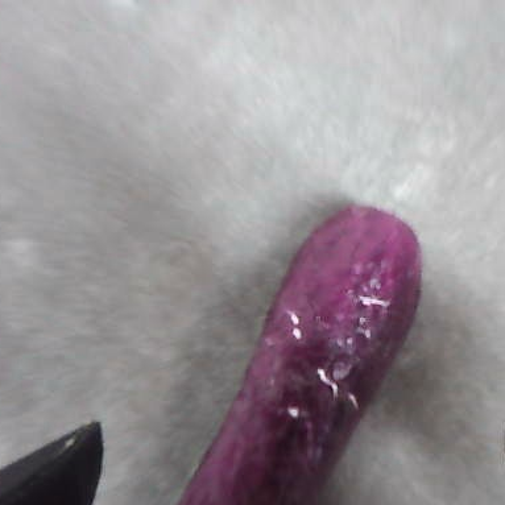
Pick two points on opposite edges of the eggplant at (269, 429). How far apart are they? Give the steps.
True size ≈ 3.5 cm
Opposite edges: (229, 410), (335, 460)
Size in pixels = √((335 − 229)² + (460 − 410)²) = 117 px
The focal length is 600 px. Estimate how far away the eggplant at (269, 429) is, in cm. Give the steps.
Depth = focal length × true size ÷ size in pixels = 600 × 3.5 ÷ 117 = 17.9 cm
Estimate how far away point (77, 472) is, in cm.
11.6
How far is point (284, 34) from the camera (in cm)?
23.3
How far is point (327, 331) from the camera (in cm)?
17.3
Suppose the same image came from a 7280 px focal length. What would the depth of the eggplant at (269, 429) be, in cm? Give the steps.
Depth = focal length × true size ÷ size in pixels = 7280 × 3.5 ÷ 117 = 217.8 cm
